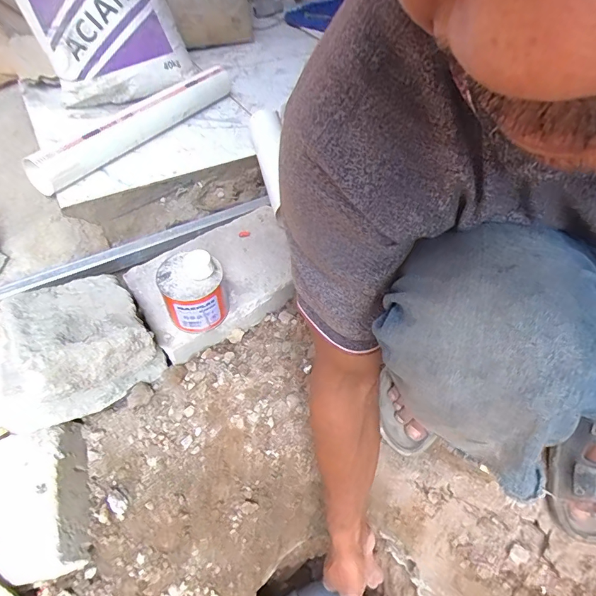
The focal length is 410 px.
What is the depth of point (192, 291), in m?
0.601
